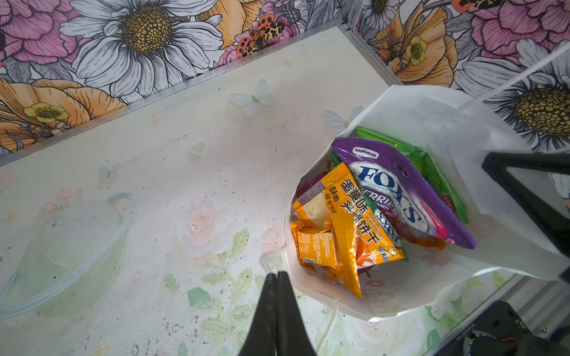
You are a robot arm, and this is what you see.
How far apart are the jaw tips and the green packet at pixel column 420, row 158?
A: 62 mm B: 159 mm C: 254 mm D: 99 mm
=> C: 254 mm
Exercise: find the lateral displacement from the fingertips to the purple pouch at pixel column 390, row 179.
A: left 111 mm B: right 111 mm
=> B: right 111 mm
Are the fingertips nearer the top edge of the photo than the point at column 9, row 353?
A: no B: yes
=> B: yes
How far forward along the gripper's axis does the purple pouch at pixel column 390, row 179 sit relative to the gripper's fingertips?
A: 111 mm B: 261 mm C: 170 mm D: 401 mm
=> A: 111 mm
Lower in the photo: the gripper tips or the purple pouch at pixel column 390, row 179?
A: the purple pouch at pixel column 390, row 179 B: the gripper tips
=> B: the gripper tips
